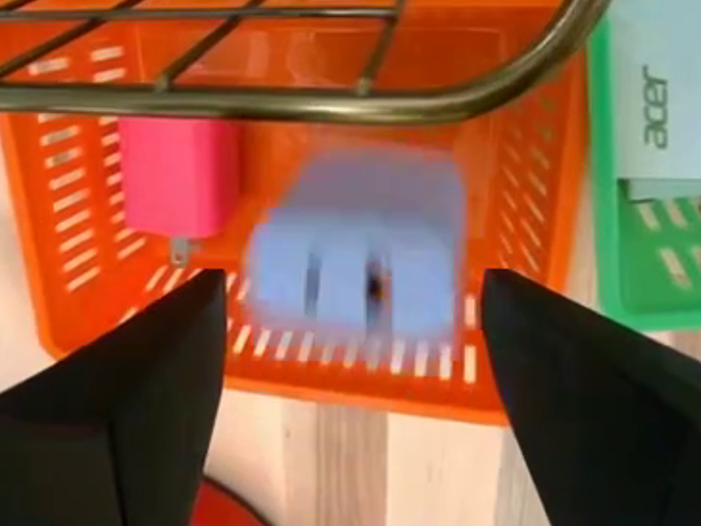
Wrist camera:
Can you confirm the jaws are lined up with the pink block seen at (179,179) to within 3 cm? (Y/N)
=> N
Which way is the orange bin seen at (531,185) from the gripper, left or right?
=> right
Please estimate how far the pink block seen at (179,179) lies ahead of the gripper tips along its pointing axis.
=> about 85 mm
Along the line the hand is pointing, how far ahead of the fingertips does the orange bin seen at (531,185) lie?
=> about 62 mm
